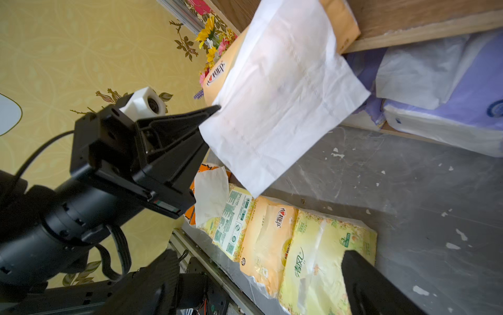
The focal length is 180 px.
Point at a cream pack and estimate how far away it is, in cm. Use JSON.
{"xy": [269, 234], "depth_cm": 27.8}
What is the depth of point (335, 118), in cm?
13.2
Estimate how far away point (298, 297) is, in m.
0.217
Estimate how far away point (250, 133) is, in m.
0.144
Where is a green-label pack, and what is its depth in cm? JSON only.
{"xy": [234, 218], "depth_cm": 34.6}
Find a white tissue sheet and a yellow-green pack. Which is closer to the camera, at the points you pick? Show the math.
White tissue sheet: at (280, 109), depth ≈ 13.5 cm
Yellow-green pack: at (326, 258), depth ≈ 21.1 cm
Depths: 13.5 < 21.1
Closer: white tissue sheet
